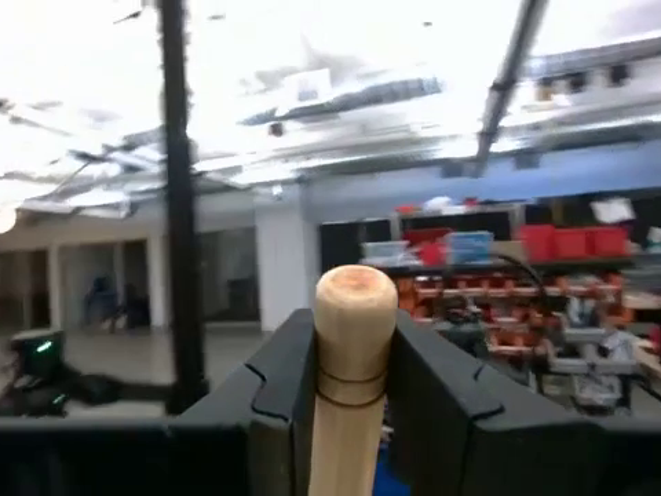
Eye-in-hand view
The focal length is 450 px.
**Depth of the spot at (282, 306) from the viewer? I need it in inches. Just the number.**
228.9

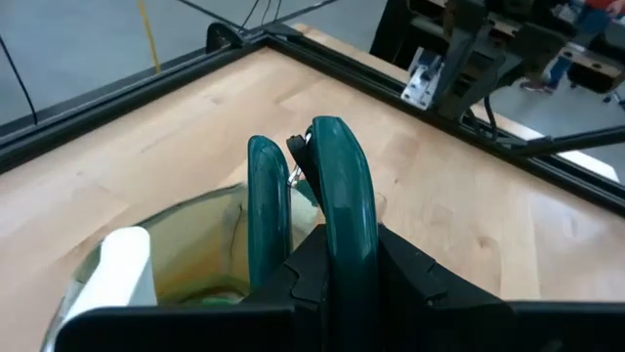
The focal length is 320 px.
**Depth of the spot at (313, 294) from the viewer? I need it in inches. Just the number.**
2.4

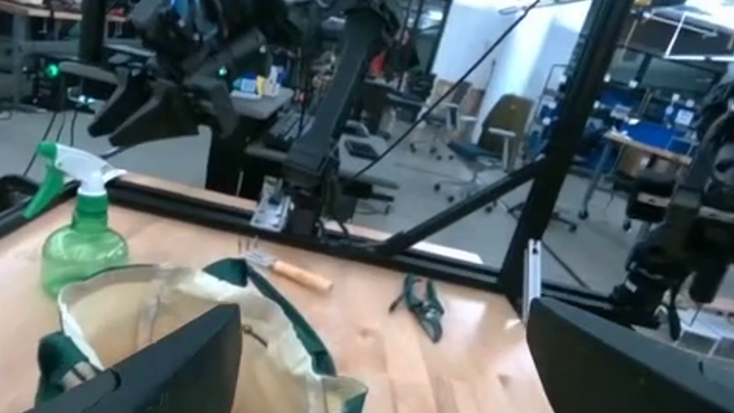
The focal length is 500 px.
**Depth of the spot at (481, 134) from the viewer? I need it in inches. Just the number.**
186.3

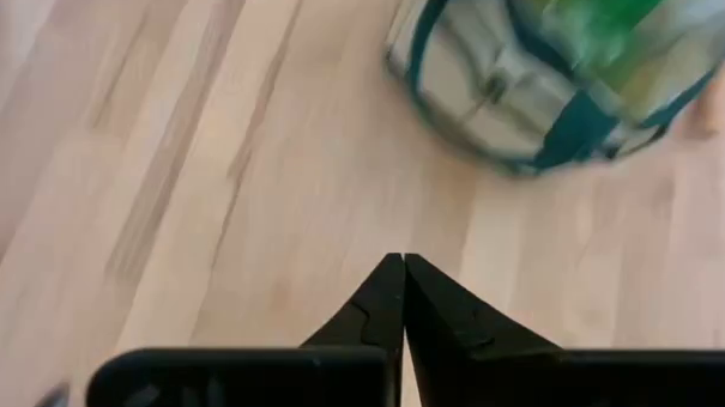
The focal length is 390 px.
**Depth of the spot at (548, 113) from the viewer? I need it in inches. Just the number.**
9.0

